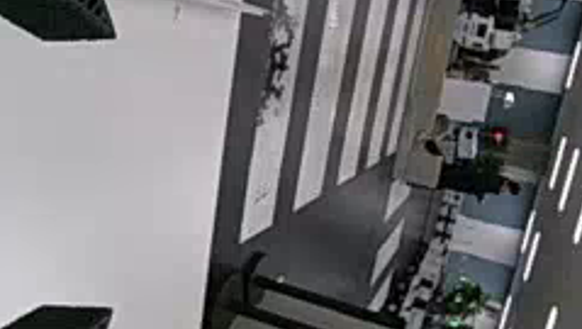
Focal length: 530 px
the spot at (558, 191) range from camera (metres): 10.69
farther from camera (the spot at (108, 237) vs the spot at (361, 118)): spot at (361, 118)
the spot at (98, 57) depth from viewpoint (metres): 0.47
dist the spot at (327, 235) to the spot at (558, 191) (metres): 8.18
sensor-to-spot at (407, 257) distance (metres): 11.04
camera-to-spot at (327, 235) distance (metres): 4.36
